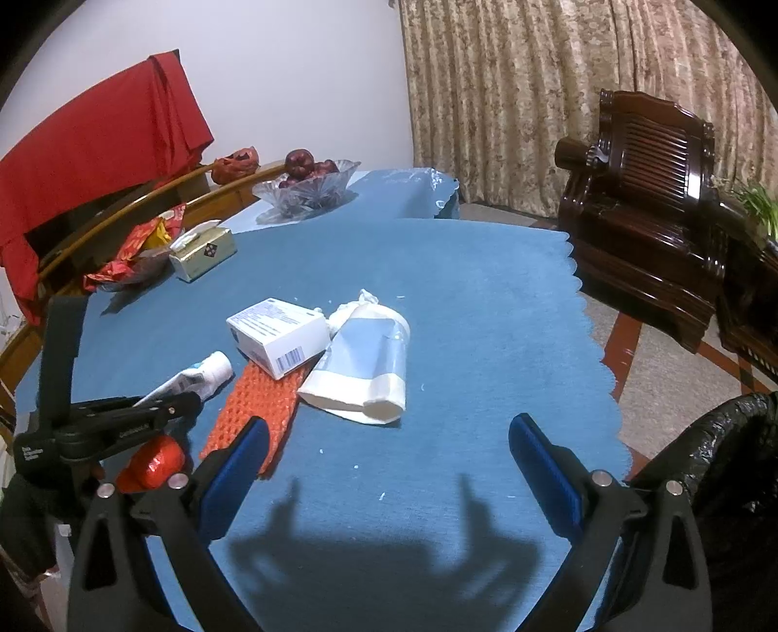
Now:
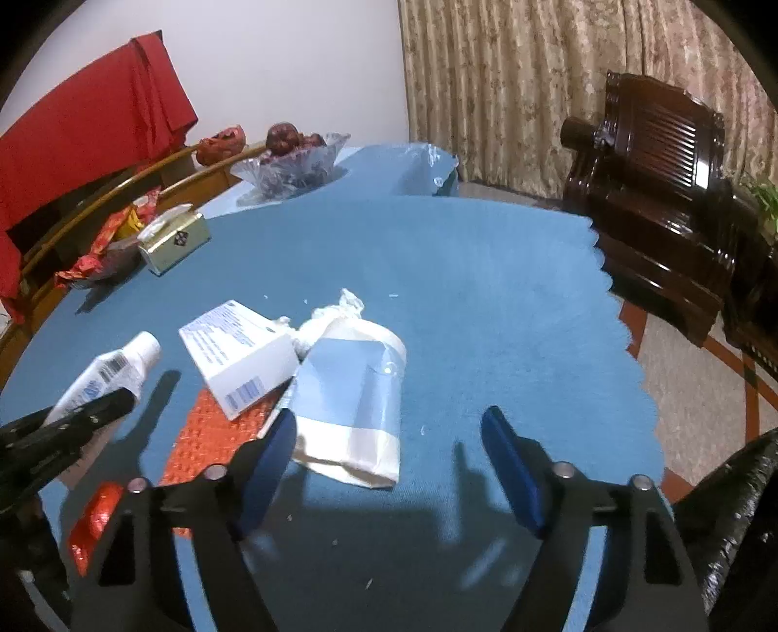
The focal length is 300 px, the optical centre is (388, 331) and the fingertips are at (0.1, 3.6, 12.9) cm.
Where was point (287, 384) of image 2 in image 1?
[321, 354]
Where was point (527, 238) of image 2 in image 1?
[510, 252]
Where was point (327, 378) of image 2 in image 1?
[353, 346]
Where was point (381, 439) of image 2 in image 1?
[393, 379]
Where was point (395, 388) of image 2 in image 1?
[402, 350]
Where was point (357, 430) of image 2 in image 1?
[375, 379]
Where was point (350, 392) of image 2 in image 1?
[370, 355]
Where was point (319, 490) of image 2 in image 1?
[344, 430]
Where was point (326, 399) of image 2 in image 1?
[352, 361]
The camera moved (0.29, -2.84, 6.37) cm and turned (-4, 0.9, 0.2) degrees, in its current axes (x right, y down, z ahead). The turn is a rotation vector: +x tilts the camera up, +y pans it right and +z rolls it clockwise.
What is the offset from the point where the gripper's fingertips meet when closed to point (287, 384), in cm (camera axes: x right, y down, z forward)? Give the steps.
Match in image 1: (321, 354)
Lens distortion: small
Without the rotation = (321, 354) rotated by (4, -0.9, -0.2) degrees = (316, 333)
Parallax in y = 333 - 384 = -51 px
Pixels from centre = 333 - 331 = 2 px
Depth = (focal length × move down - pixels from centre × move ahead) / parallax = (300 × (-2.84) - 2 × 6.37) / (-51) = (-852 - 12.74) / (-51) = -864.74 / (-51) = 17.0 cm
Right of the camera ≈ -6.1 cm
Down from the camera ≈ 3.2 cm
Offset = (right, down, depth) - fingertips = (-6.1, 3.2, 17.0) - (0.1, 3.6, 12.9) = (-6.2, -0.4, 4.1) cm
Between the fingers? no
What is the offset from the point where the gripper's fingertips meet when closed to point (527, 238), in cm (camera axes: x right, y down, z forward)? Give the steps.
Match in image 1: (510, 252)
Lens distortion: too large to triangulate
Depth ≈ 28.1 cm
Right of the camera ≈ 14.7 cm
Down from the camera ≈ -9.8 cm
Offset = (right, down, depth) - fingertips = (14.7, -9.8, 28.1) - (0.1, 3.6, 12.9) = (14.6, -13.4, 15.2) cm
Between the fingers? no
